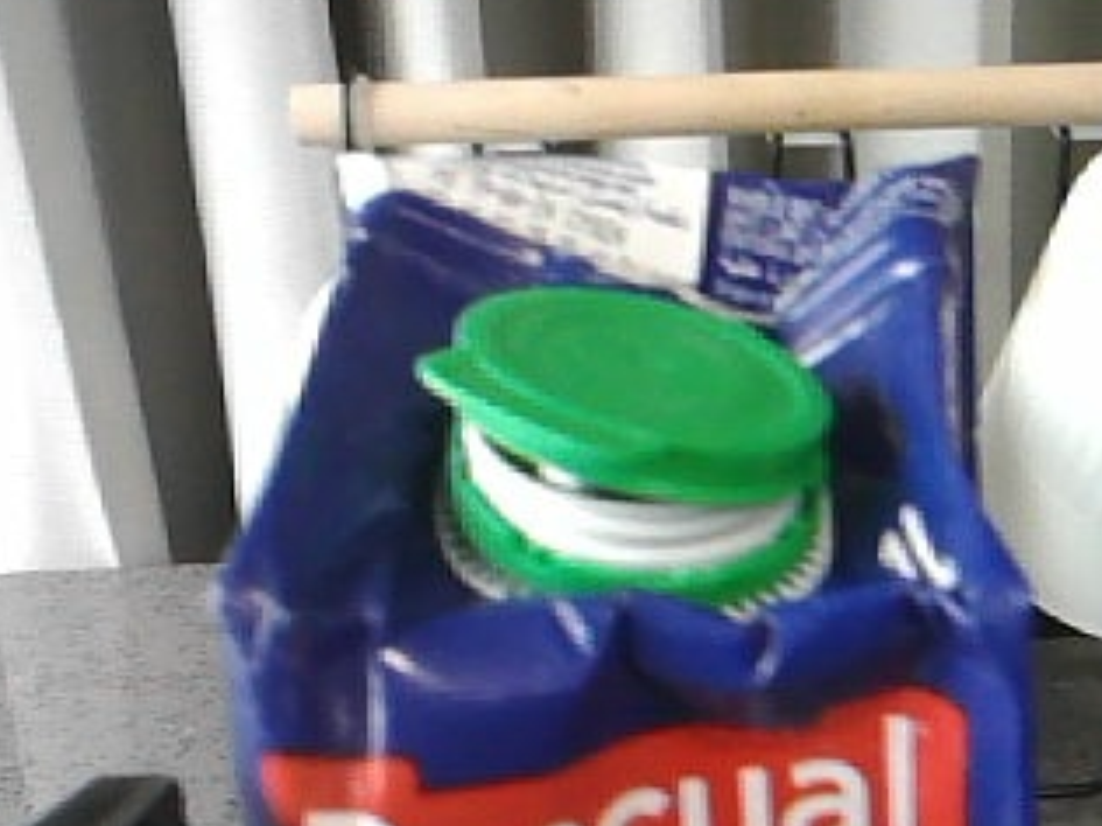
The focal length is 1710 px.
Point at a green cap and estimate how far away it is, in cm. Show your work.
Pixel: (638, 393)
Endpoints: (422, 358), (826, 425)
Apparent size = √((826 - 422)² + (425 - 358)²) = 410 px
Physical size ≈ 3.1 cm
Distance = focal length × physical size / apparent size = 1710 × 3.1 / 410 = 12.9 cm
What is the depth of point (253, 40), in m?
0.500
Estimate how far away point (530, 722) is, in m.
0.120
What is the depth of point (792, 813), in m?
0.129
